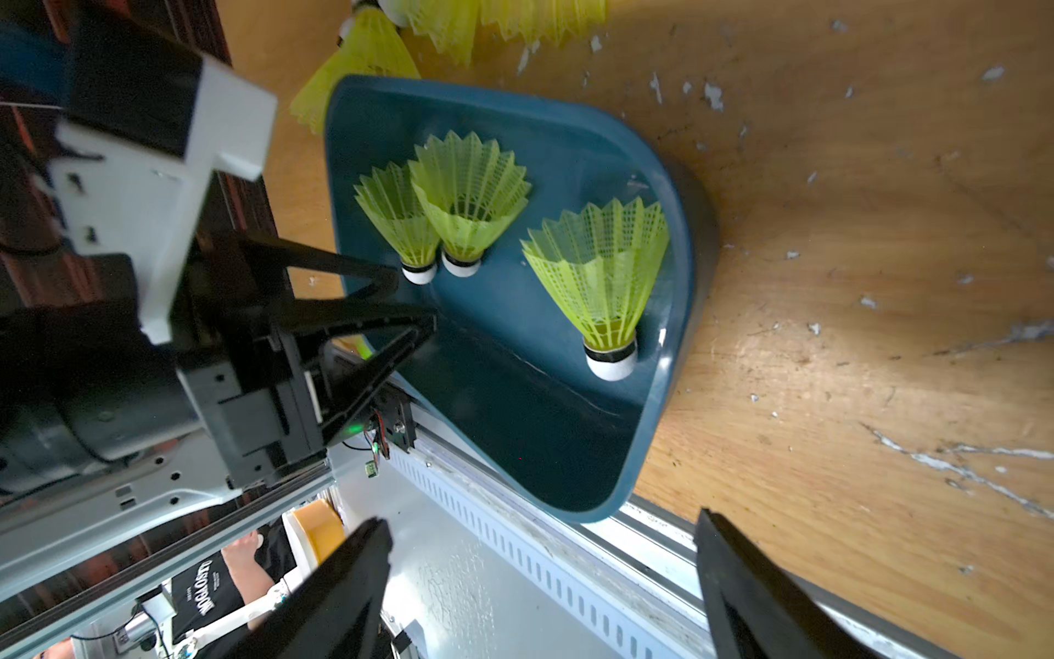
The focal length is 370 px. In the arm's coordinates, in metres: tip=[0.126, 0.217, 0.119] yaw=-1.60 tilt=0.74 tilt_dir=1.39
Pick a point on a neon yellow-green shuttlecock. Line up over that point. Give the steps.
Neon yellow-green shuttlecock: pixel (371, 53)
Spot straight below the gripper: (627, 440)
Gap right in the picture ≈ -0.221 m
Gap up in the picture ≈ 0.151 m
Picture right, in the arm's axes = (cos(yaw), sin(yaw)) = (cos(-1.60), sin(-1.60)) = (-0.029, -1.000)
Picture up, in the arm's axes = (-sin(yaw), cos(yaw)) = (1.000, -0.029)
Move = gap right · picture right + gap up · picture up = -0.221 · (-0.029, -1.000) + 0.151 · (1.000, -0.029) = (0.157, 0.217) m
Goal = tip + move = (0.126, 0.217) + (0.157, 0.217) = (0.283, 0.434) m
Distance to move = √(0.157² + 0.217²) = 0.268 m
Lined up before moving (within 0.02 m)? 0.268 ≥ 0.02, so no
